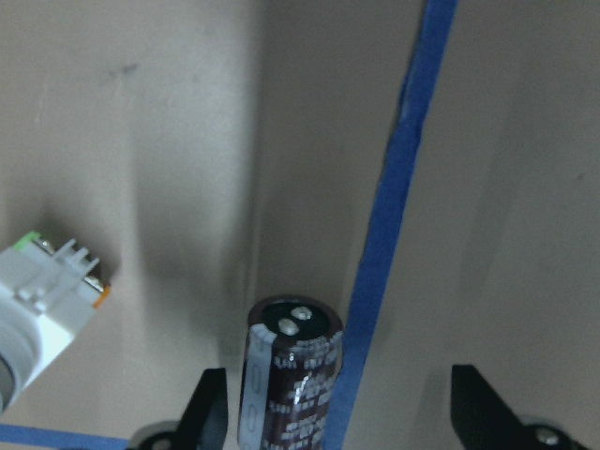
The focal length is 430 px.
How far does the capacitor located at (290, 375) sit from pixel (24, 245) (cm)?
8.9 cm

So how far away from us is the capacitor located at (290, 375) in this picture (cm)?
13.0 cm

Please determine how far apart pixel (177, 375) and pixel (159, 86) are. Give it in cm.
10.7 cm

Give me the direct distance from pixel (550, 15) to pixel (57, 342). Give it in cm.
16.8 cm

Identify the one closer to the camera: pixel (24, 245) or pixel (177, 375).
pixel (24, 245)

Looking at this photo, what's the depth of pixel (550, 15) (cm)?
12.4 cm

